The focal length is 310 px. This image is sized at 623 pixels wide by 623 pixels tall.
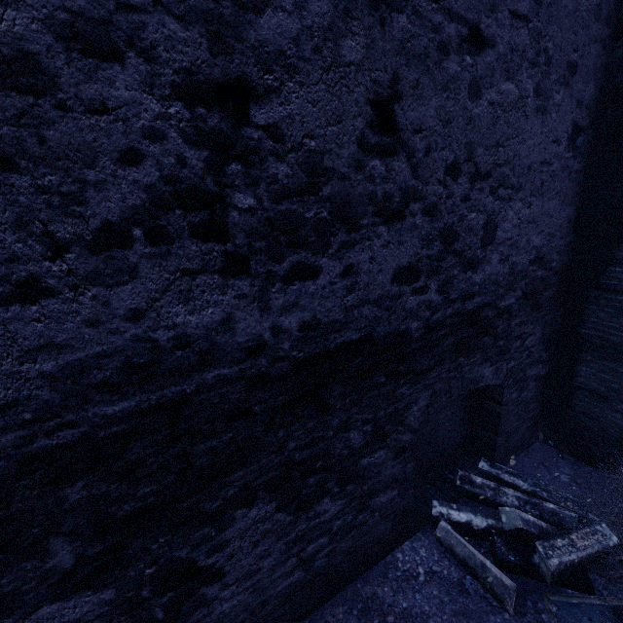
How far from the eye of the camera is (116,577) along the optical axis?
173 centimetres

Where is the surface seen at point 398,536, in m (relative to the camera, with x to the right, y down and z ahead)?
(0.87, 2.26, 3.12)

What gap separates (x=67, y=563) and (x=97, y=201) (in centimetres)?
180

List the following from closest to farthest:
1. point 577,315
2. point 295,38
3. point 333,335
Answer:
point 295,38 → point 333,335 → point 577,315

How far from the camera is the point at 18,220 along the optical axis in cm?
123

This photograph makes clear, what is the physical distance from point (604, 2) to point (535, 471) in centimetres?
489

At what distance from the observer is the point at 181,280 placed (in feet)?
5.11

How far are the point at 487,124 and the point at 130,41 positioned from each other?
93.1 inches

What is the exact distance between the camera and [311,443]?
2227 millimetres

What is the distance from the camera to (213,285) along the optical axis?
1636 mm

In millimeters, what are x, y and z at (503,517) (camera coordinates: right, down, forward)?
(1848, 1979, 2994)

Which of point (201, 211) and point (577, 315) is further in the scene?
point (577, 315)

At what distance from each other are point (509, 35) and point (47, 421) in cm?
374

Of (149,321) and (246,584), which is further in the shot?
(246,584)

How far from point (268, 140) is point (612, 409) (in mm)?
4632

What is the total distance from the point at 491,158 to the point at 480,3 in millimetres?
971

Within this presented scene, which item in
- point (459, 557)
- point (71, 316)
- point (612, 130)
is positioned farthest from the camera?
point (612, 130)

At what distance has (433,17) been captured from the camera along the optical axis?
1.91 metres

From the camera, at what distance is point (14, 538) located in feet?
4.77

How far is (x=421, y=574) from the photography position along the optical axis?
2918 mm

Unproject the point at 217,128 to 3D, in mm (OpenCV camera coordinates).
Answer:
(-448, -876, 1486)

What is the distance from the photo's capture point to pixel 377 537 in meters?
2.93

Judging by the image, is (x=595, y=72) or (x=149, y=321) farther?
(x=595, y=72)
